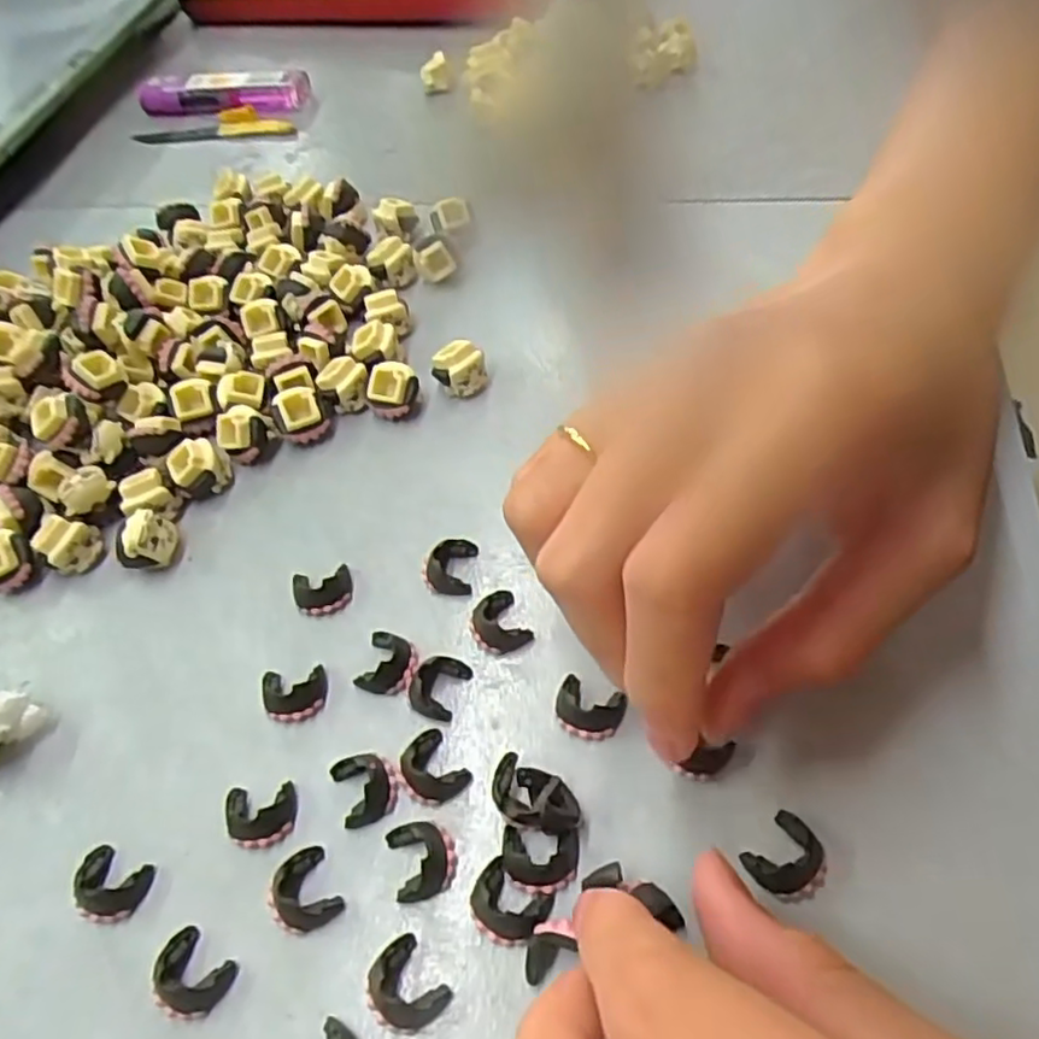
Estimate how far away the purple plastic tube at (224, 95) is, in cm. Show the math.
Edges: (138, 99), (311, 91)
Actual size ≈ 8.3 cm
Size in the image = √((311 − 138)² + (99 − 91)²) = 173 px
Focal length ≈ 790 px
Depth = focal length × actual size / size in the image = 790 × 8.3 / 173 = 37.9 cm
